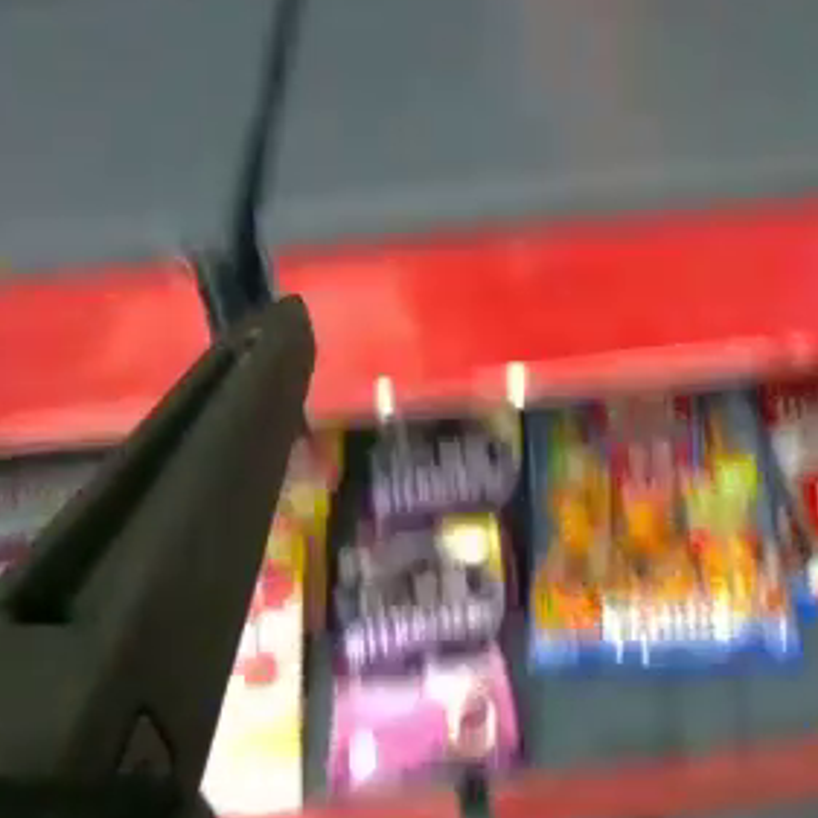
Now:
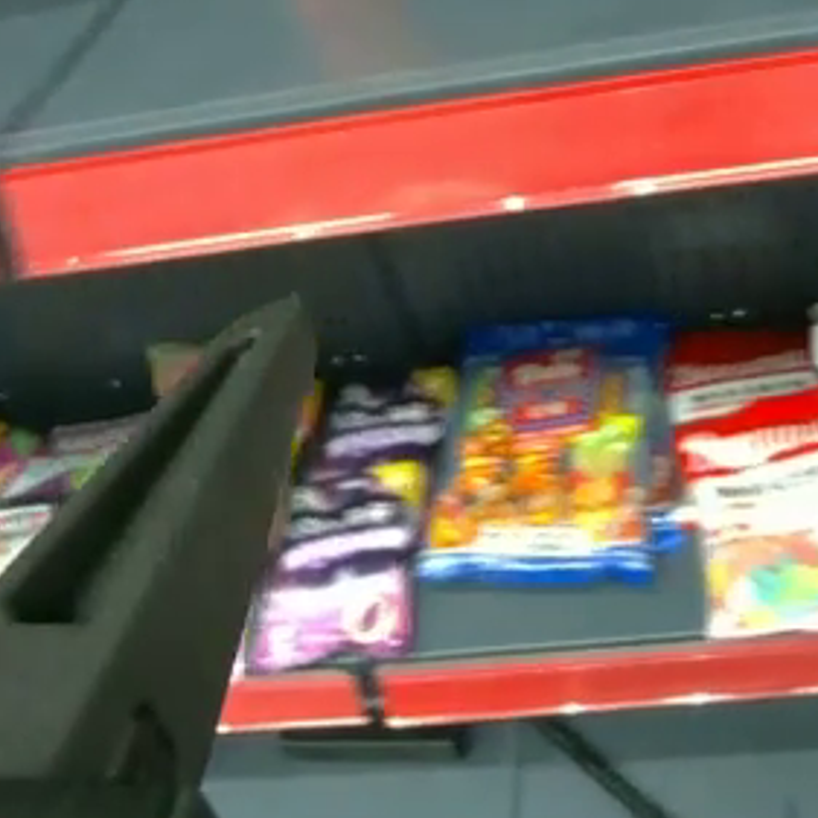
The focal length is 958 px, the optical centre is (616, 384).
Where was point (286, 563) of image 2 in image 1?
[350, 647]
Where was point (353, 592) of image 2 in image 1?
[446, 689]
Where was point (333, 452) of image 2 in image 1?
[379, 505]
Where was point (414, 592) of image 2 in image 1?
[523, 688]
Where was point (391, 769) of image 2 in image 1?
out of view
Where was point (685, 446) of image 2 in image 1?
[816, 499]
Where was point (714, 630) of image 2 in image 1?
out of view
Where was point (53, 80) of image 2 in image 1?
[278, 100]
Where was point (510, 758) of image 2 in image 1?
hidden
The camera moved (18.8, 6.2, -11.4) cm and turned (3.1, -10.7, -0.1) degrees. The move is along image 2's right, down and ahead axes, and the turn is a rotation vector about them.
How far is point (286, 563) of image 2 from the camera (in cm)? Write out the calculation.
Same point in image 1: (350, 647)
Lens distortion: small
Corrected for the turn = (350, 647) rotated by (-3.1, 10.7, 0.1) degrees = (532, 694)
Parallax in x = 532 - 286 = 246 px
Pixels from centre = 532 - 616 = -84 px
Depth = (focal length * move right - pixels from centre * move ahead) / parallax = (958 * 18.8 - (-84) * (-11.4)) / 246 = (18010.4 - 957.6) / 246 = 17052.8 / 246 = 69.3 cm
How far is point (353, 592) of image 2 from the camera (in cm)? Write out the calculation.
Same point in image 1: (446, 689)
Lens distortion: small
Corrected for the turn = (446, 689) rotated by (-3.1, 10.7, 0.1) degrees = (625, 742)
Parallax in x = 625 - 353 = 272 px
Pixels from centre = 625 - 616 = 9 px
Depth = (focal length * move right - pixels from centre * move ahead) / parallax = (958 * 18.8 - 9 * (-11.4)) / 272 = (18010.4 - (-102.6)) / 272 = 18113 / 272 = 66.6 cm
